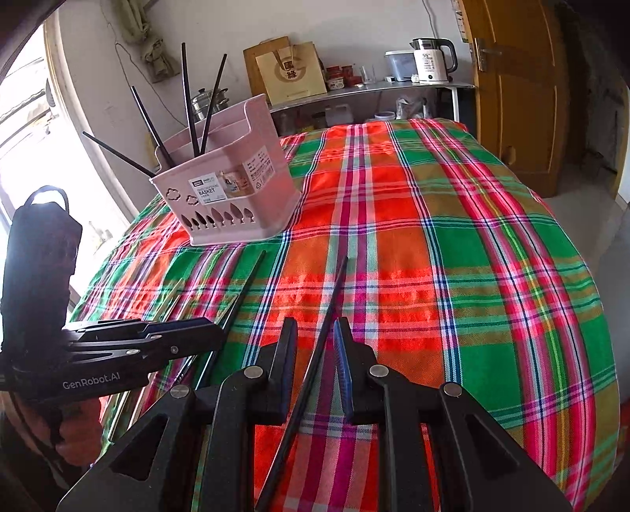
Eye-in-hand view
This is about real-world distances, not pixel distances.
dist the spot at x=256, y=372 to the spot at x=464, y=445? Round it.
3 inches
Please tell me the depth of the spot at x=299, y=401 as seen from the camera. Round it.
5 inches
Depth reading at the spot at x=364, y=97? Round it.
47 inches
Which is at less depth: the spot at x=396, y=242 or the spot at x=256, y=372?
the spot at x=256, y=372
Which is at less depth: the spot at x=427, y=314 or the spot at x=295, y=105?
the spot at x=427, y=314
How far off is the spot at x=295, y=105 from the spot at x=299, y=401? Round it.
46 inches
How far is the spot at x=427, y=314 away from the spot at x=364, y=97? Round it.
59 inches
